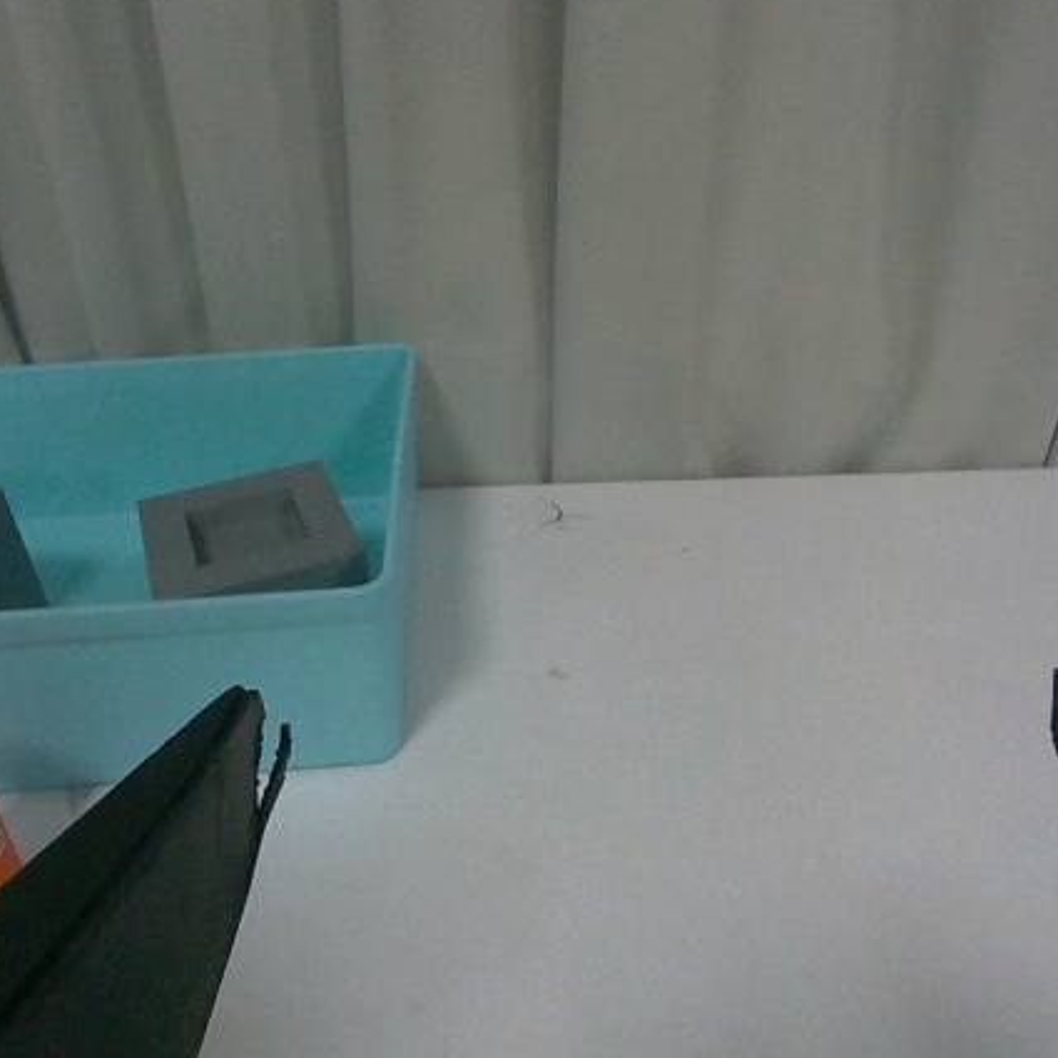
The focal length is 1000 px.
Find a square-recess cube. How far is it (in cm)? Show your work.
Position in the image: (262, 533)
Opposite edges: (148, 554), (349, 520)
Size in pixels = sqrt((349 - 148)**2 + (554 - 520)**2) = 204 px
True size ~ 8.9 cm
Distance = focal length * true size / size in pixels = 1000 * 8.9 / 204 = 43.6 cm
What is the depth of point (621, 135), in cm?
50.1
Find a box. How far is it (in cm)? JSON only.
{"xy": [70, 690], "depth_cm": 39.6}
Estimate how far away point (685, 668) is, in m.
0.49
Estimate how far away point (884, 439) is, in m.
0.63
